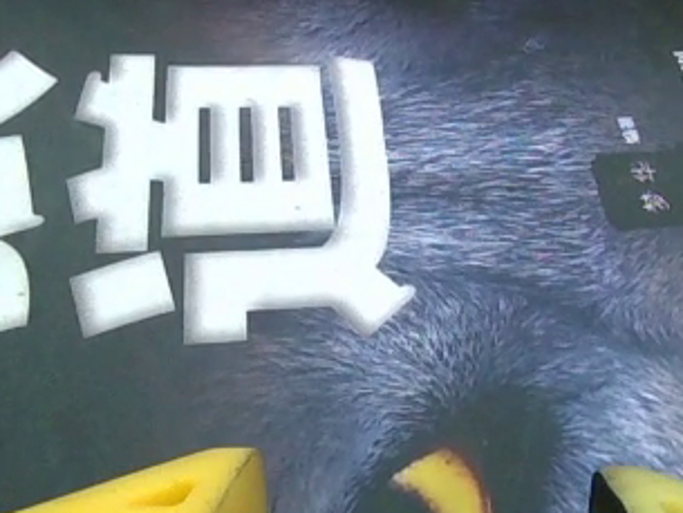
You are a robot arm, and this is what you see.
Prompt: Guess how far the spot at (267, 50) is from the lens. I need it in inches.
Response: 5.4

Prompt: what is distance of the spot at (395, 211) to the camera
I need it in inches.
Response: 4.8

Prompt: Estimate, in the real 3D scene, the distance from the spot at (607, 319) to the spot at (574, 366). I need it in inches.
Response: 0.3

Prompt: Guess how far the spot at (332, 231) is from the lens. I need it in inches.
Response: 4.7

